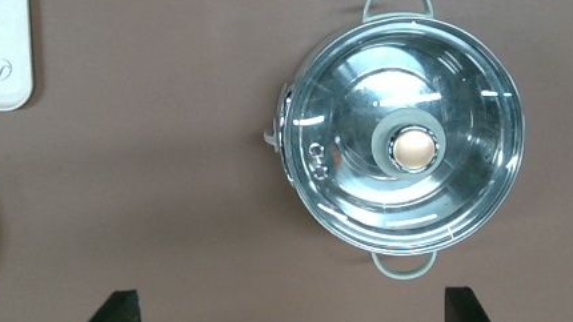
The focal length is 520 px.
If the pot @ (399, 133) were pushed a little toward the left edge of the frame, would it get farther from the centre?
No
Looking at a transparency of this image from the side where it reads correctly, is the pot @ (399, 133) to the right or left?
Right
